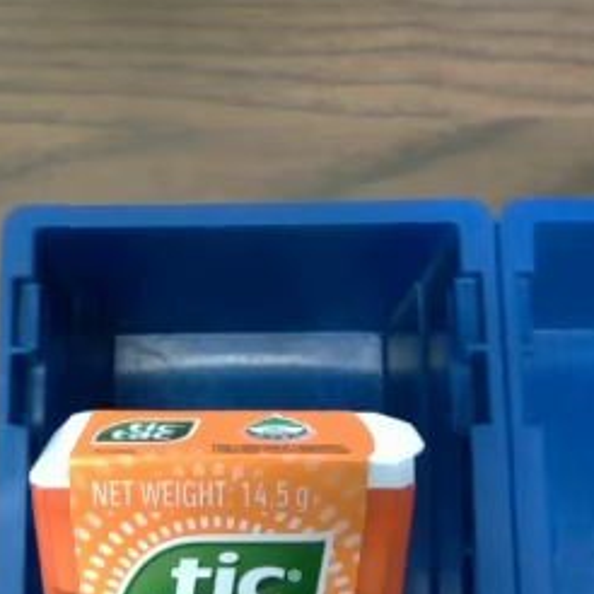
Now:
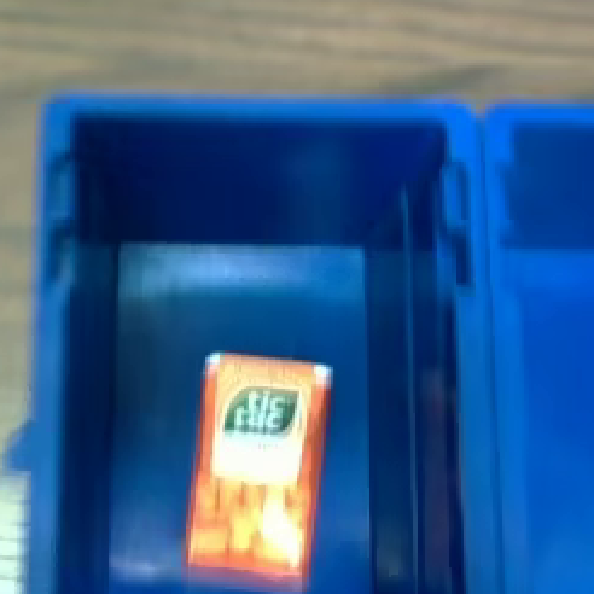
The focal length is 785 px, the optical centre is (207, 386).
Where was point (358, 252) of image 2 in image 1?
[374, 337]
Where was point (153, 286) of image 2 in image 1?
[150, 380]
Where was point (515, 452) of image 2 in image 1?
out of view
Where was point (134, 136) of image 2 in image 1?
[107, 246]
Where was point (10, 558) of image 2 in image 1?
out of view
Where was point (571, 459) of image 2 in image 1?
out of view
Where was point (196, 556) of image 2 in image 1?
out of view
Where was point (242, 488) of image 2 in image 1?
out of view
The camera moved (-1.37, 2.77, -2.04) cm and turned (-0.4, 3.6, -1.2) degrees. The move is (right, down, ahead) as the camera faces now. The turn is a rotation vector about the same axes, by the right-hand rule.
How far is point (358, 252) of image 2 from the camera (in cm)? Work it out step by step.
Match in image 1: (374, 337)
Lens distortion: small
Without the rotation = (374, 337) rotated by (0.4, -3.6, 1.2) degrees = (324, 335)
Shift in y = 335 - 252 = 83 px
Pixels from centre = 335 - 386 = -51 px
Depth = (focal length · move down - pixels from centre · move ahead) / shift = (785 · 2.77 - (-51) · (-2.04)) / 83 = (2174.45 - 104.04) / 83 = 2070.41 / 83 = 24.9 cm
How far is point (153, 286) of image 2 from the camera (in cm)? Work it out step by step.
Match in image 1: (150, 380)
Lens distortion: small
Without the rotation = (150, 380) rotated by (0.4, -3.6, 1.2) degrees = (100, 373)
Shift in y = 373 - 286 = 87 px
Pixels from centre = 373 - 386 = -13 px
Depth = (focal length · move down - pixels from centre · move ahead) / shift = (785 · 2.77 - (-13) · (-2.04)) / 87 = (2174.45 - 26.52) / 87 = 2147.93 / 87 = 24.7 cm
